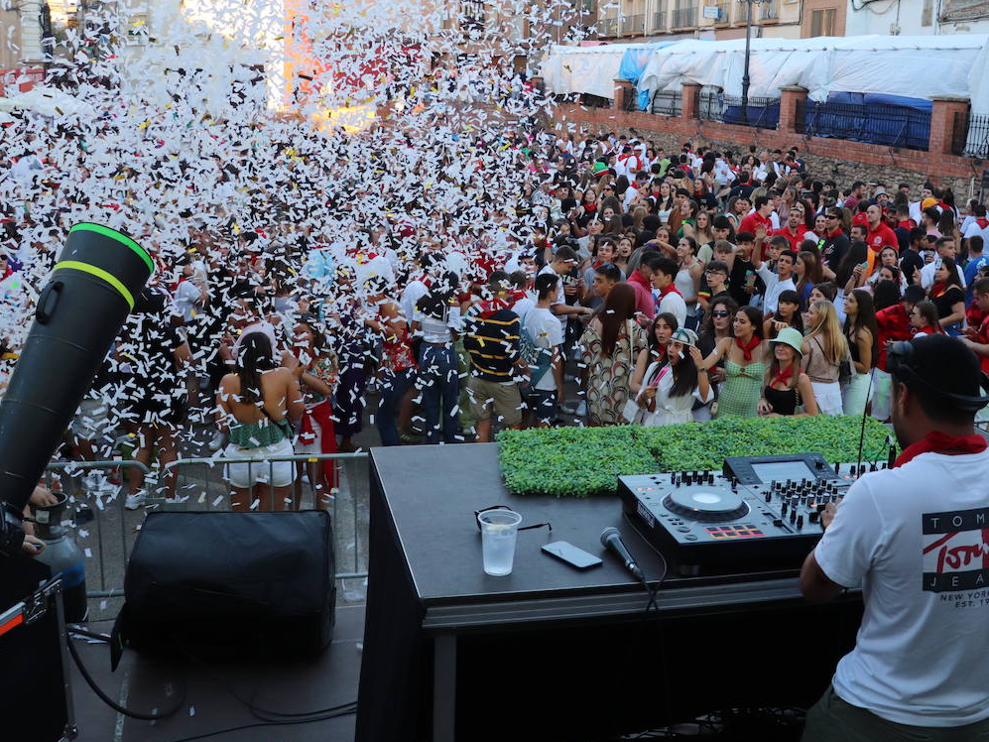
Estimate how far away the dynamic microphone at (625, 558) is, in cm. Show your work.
Edge pixels: (609, 527), (641, 583)
True size across the line of sight ≈ 17.5 cm
Size in pixels = √((641 - 609)² + (583 - 527)²) = 64 px
Focal length ≈ 1040 px
Distance = focal length × true size / size in pixels = 1040 × 17.5 / 64 = 284.4 cm
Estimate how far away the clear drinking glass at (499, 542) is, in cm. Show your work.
Edge pixels: (498, 507), (505, 576)
True size across the line of sight ≈ 17.8 cm
Size in pixels = √((505 - 498)² + (576 - 507)²) = 69 px
Distance = focal length × true size / size in pixels = 1040 × 17.8 / 69 = 268.3 cm
